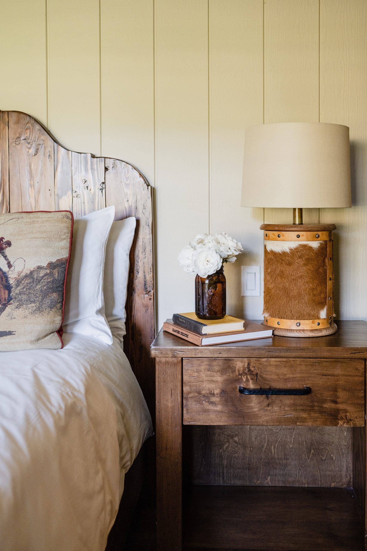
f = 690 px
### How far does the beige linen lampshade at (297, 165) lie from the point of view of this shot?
2.12 m

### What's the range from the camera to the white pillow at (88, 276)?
2.29 m

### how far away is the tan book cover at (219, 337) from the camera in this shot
2.13 m

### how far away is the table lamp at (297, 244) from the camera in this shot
2.22 m

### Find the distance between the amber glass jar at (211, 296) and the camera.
2.25 m

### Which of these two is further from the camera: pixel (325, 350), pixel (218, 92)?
pixel (218, 92)

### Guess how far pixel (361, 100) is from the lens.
2.46 m

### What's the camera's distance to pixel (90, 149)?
2.53 m

